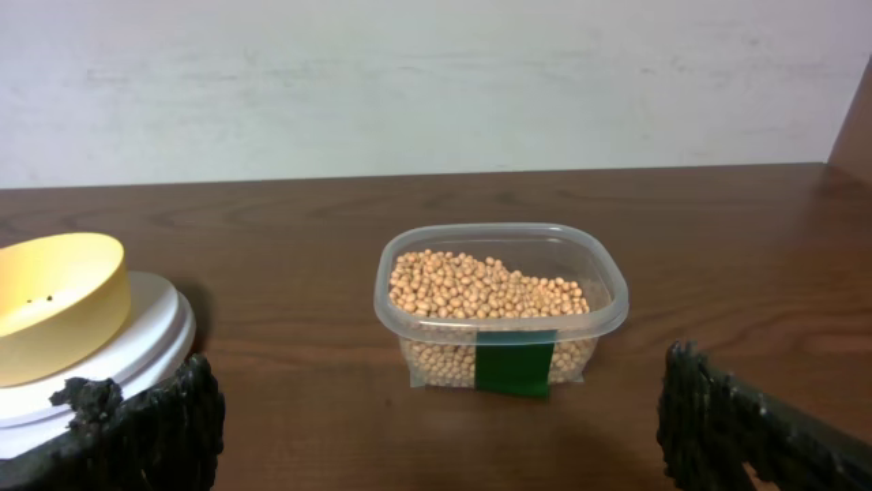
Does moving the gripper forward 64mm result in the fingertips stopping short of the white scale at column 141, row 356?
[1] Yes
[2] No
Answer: 1
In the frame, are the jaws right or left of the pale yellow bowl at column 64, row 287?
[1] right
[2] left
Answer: 1
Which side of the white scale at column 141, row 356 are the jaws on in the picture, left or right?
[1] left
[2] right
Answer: 2
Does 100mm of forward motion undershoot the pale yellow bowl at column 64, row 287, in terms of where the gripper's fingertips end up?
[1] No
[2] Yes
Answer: 2
